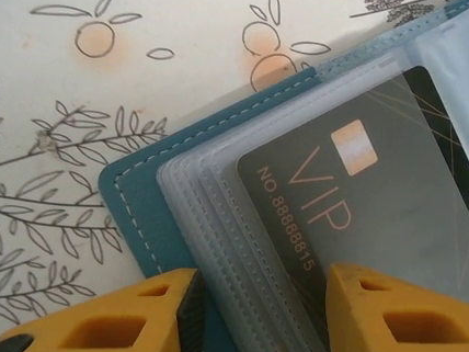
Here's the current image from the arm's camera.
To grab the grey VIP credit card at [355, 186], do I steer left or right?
right
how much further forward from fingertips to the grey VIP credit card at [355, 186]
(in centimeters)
around 1.2cm
